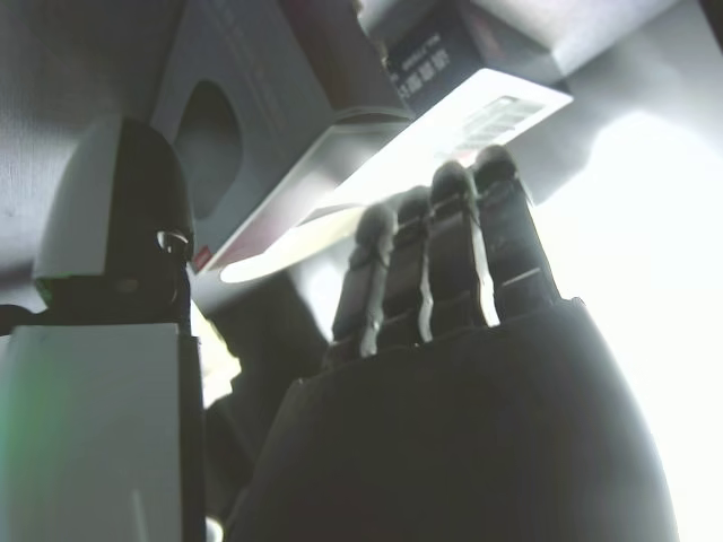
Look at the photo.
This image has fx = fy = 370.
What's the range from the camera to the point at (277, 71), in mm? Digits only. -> 99
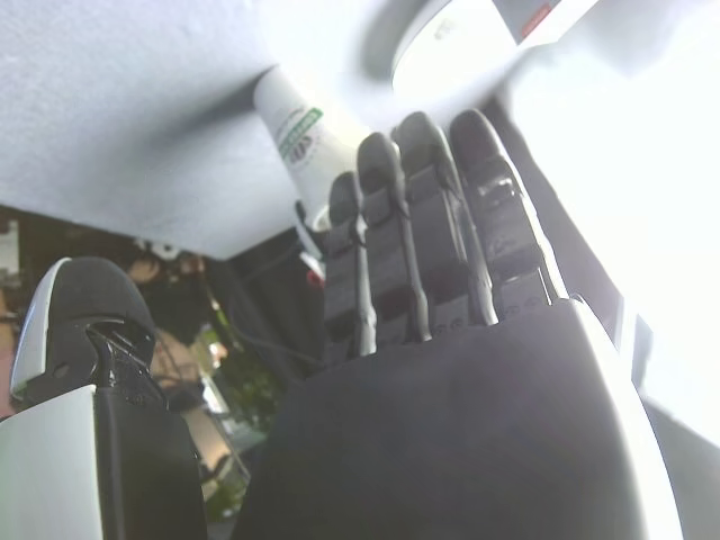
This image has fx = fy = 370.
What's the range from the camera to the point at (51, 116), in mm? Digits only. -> 241
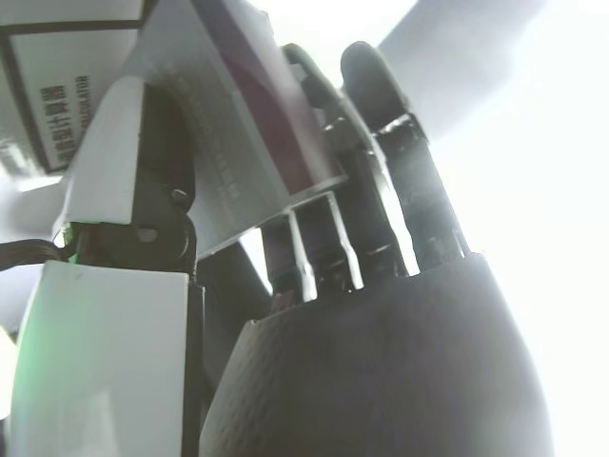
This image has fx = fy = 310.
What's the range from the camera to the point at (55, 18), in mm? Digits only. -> 88
